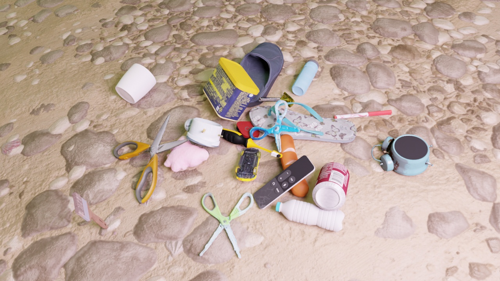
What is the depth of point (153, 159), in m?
0.84
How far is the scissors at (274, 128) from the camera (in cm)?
84.5
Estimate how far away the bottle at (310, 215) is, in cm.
72.7
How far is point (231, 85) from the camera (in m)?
0.90
